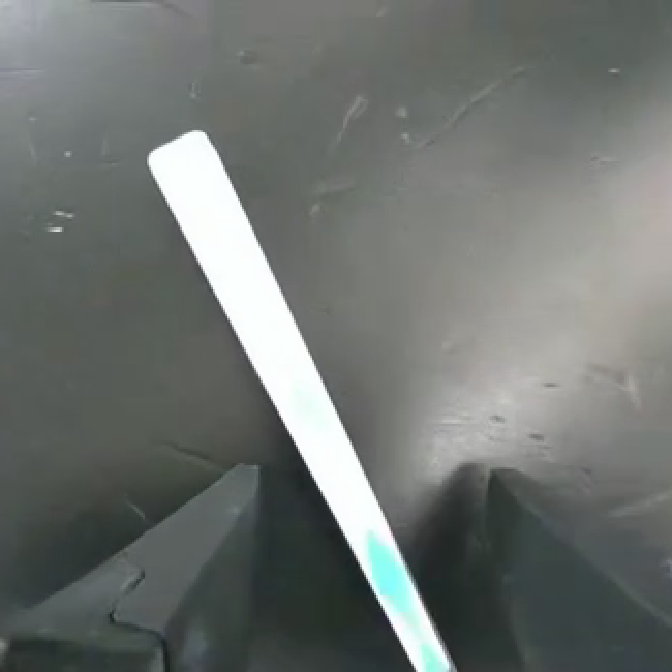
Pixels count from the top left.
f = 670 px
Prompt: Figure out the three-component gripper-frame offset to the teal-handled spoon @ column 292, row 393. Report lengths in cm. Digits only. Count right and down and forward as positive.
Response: (-1.4, -1.4, 1.0)

